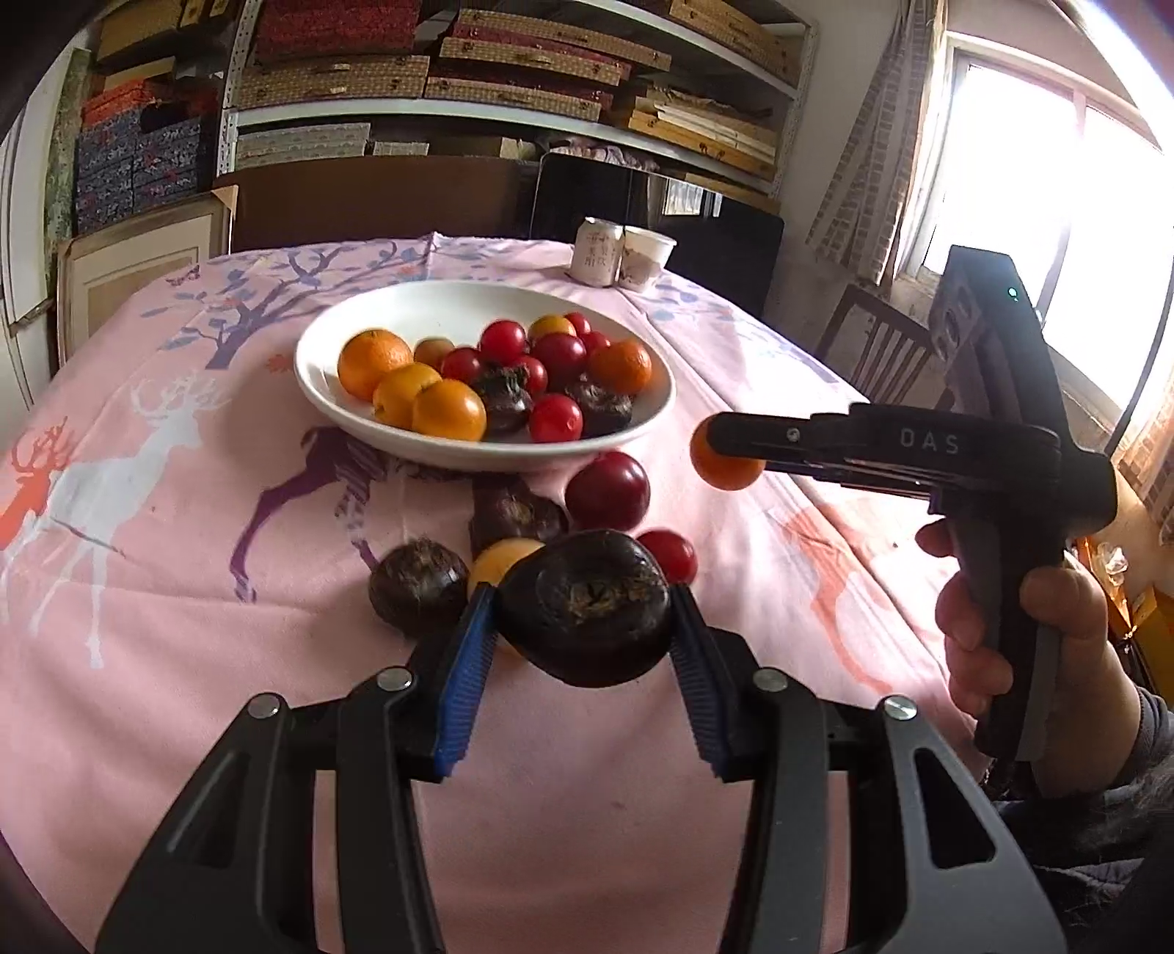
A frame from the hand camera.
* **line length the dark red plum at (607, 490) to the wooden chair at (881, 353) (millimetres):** 950
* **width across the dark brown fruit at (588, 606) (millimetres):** 42
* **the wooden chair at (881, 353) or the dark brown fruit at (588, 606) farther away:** wooden chair
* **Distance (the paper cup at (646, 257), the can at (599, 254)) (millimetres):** 67
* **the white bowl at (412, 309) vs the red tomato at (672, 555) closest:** red tomato
